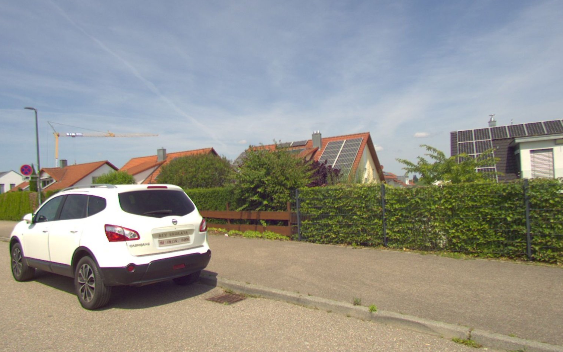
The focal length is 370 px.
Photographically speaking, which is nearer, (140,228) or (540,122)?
(140,228)

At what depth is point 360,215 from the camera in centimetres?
839

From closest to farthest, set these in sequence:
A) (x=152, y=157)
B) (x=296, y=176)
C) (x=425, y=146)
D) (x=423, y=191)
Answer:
(x=423, y=191) < (x=296, y=176) < (x=425, y=146) < (x=152, y=157)

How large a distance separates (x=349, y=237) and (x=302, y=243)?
114 centimetres

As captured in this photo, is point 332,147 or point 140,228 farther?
point 332,147

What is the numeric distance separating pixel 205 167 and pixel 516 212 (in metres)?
10.1

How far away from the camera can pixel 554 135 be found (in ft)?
69.5

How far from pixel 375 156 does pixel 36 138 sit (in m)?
26.1

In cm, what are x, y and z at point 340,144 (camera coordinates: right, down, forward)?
(480, -254, 3113)

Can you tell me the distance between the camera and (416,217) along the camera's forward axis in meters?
7.83

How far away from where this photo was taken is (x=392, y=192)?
8.22m

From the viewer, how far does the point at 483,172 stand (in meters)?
13.7

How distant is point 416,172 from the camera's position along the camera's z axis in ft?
50.1

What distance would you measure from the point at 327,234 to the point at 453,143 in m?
21.9

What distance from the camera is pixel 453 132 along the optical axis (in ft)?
93.3

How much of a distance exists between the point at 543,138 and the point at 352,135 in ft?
44.8

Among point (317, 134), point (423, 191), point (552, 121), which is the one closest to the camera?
point (423, 191)

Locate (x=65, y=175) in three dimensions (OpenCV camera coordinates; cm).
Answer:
(-2822, -6, 4681)

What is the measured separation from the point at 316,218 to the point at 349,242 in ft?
3.65

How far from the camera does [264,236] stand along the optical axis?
989cm

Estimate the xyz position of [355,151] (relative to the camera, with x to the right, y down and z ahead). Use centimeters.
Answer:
(574, -182, 2935)

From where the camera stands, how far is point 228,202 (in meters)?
11.1

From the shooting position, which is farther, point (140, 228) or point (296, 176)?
point (296, 176)
